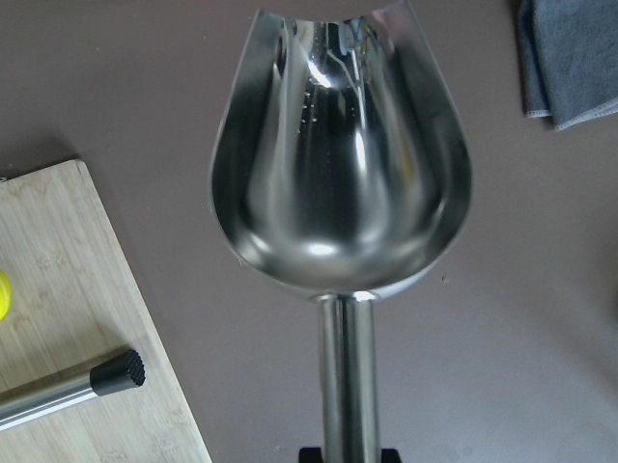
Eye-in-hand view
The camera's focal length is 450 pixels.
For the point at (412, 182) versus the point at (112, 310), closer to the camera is the point at (412, 182).
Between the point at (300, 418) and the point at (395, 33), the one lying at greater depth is the point at (300, 418).
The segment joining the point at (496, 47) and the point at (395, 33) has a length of 12 in.
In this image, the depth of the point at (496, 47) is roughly 16 in.
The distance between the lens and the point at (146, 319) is 15 in.
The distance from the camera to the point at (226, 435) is 17 in.
